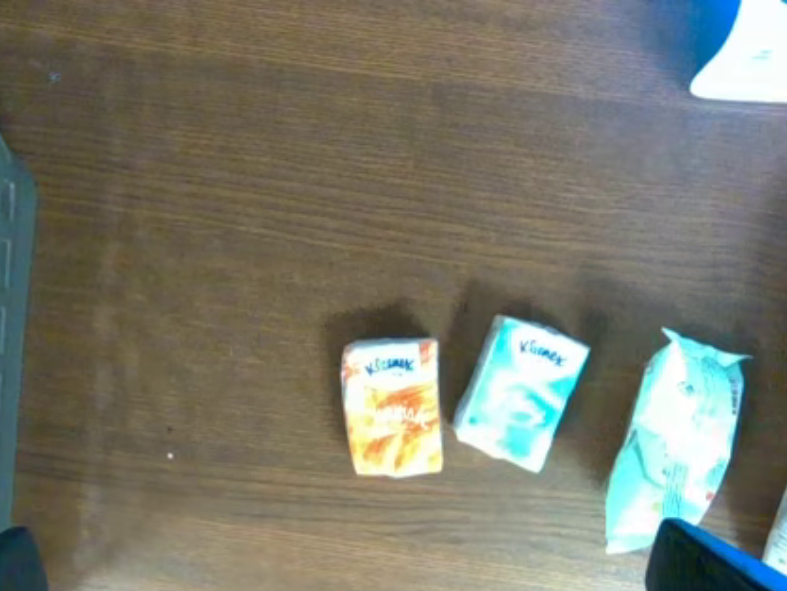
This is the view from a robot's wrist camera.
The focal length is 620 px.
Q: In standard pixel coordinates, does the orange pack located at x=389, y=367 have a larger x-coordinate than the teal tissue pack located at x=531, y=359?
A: No.
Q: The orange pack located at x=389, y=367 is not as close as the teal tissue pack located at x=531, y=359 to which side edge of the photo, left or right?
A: Right.
